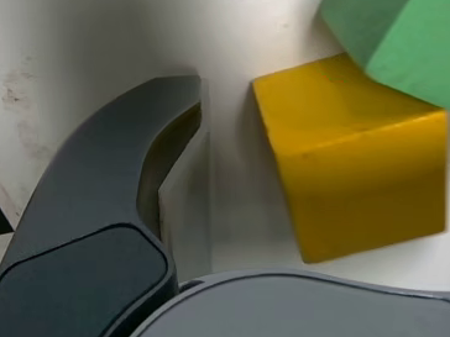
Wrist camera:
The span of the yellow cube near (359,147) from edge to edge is 4.0cm.
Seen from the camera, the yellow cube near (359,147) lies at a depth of 11.3cm.
